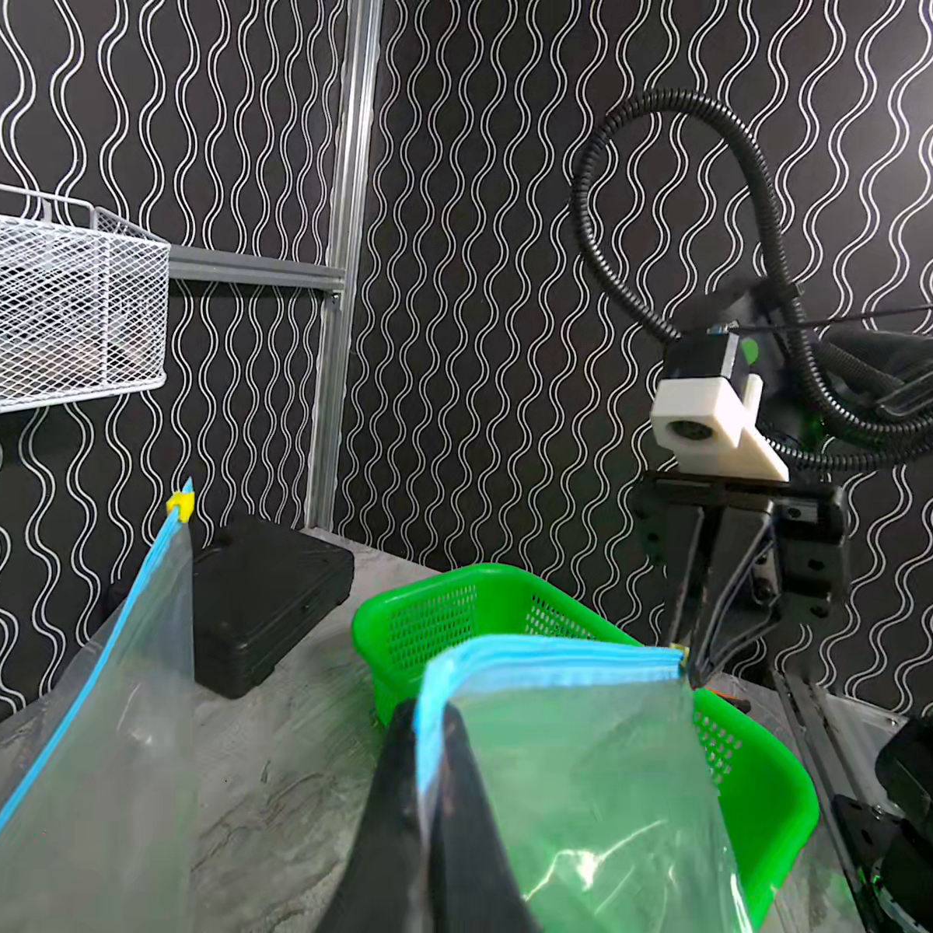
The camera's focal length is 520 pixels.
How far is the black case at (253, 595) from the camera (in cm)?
65.6
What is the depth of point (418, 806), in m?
0.07
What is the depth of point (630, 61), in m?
0.65
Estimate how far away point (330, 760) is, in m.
0.48
